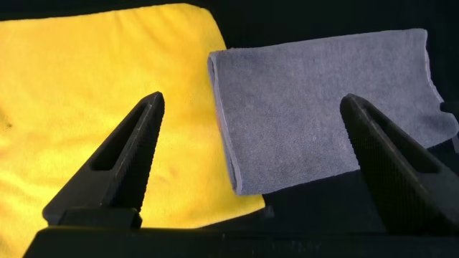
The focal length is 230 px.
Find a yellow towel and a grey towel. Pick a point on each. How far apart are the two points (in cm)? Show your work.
Yellow towel: at (84, 63), depth ≈ 25.5 cm
Grey towel: at (282, 83), depth ≈ 29.8 cm
Offset across the image ≈ 23.1 cm
Depth offset = 29.8 - 25.5 = 4.3 cm
Straight-line distance = sqrt(offset across the image^2 + depth offset^2) = sqrt(23.1^2 + 4.3^2) = 23.5 cm
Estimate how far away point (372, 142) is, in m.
0.10
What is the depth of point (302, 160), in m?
0.28
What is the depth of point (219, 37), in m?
0.29
